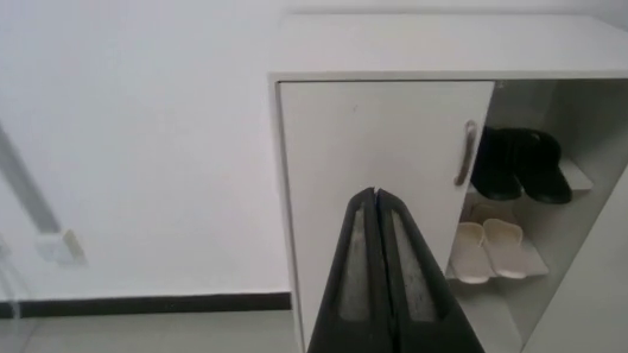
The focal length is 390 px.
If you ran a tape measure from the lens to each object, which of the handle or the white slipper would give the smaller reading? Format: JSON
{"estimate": "the handle"}
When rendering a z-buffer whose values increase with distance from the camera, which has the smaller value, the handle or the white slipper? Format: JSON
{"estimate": "the handle"}
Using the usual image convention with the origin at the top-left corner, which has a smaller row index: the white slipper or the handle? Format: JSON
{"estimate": "the handle"}
